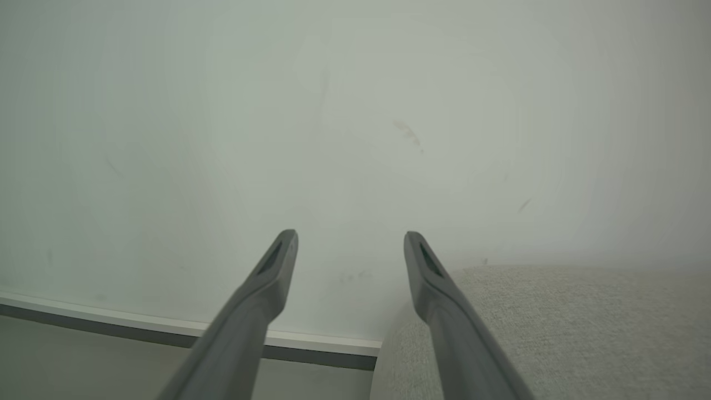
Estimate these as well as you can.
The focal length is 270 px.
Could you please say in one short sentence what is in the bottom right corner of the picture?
It is a rounded, light grey object with a fabric-like surface.
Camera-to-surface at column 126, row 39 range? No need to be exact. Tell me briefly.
The surface at column 126, row 39 sits about 30 cm away.
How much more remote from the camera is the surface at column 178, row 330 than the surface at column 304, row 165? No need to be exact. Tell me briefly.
15 cm more distance.
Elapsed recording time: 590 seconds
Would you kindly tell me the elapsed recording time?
590 seconds
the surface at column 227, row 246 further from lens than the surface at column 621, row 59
yes
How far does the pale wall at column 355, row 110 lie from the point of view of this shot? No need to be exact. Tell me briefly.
Somewhere near 31 cm.
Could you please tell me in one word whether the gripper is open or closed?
Open
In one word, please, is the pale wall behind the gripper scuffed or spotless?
Scuffed
